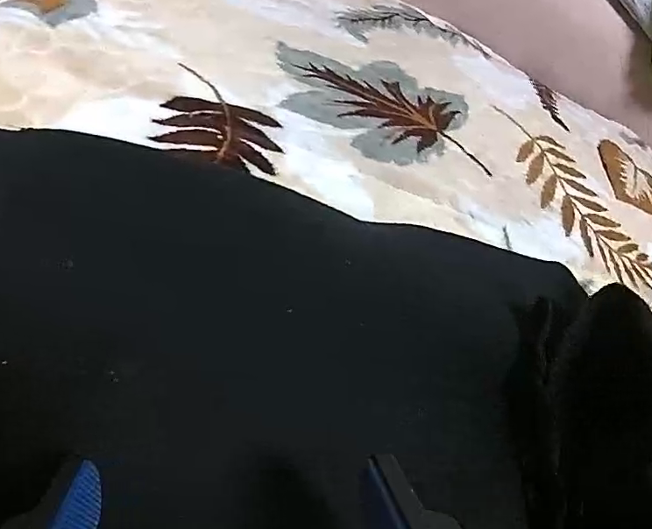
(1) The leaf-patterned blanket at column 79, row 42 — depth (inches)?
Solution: Estimated at 9.5 inches.
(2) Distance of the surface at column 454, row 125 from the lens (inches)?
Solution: About 14.5 inches from the camera.
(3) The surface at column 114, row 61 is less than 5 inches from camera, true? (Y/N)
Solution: N
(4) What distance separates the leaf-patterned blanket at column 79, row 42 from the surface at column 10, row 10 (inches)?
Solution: Approximately 1.8 inches.
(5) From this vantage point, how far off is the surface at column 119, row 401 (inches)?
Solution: Approximately 4.9 inches.
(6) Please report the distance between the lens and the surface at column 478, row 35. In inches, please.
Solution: Roughly 23.1 inches from the viewpoint.
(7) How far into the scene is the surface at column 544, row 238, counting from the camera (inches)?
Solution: Maybe 12.8 inches.
